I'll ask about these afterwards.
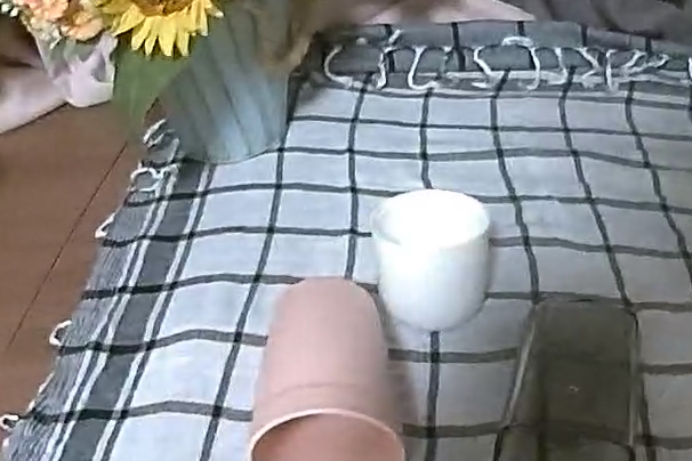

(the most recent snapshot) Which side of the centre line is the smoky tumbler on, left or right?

right

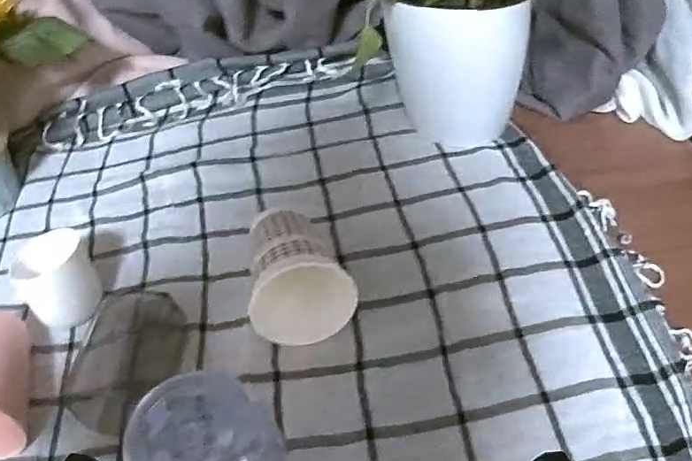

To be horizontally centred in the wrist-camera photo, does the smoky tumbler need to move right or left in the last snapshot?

right

